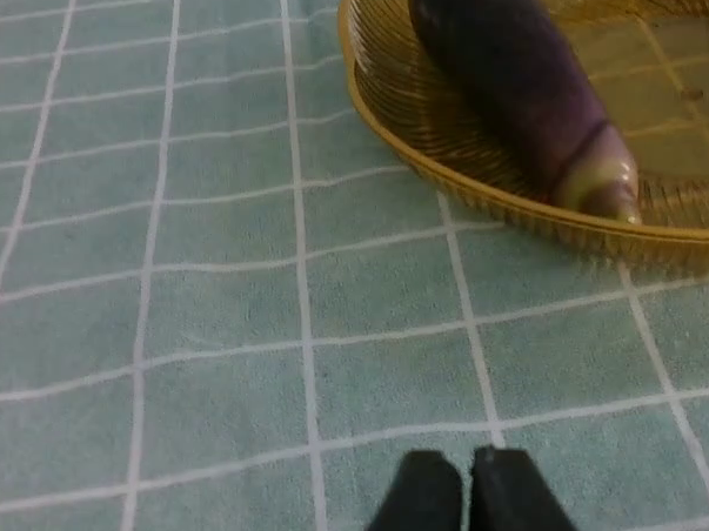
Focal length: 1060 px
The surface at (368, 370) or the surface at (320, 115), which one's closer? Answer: The surface at (368, 370).
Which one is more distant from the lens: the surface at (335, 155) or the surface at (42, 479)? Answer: The surface at (335, 155).
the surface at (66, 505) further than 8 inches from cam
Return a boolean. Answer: True
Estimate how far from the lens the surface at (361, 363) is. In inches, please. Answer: ~11.7 inches.
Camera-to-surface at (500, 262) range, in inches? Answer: ~12.7 inches.
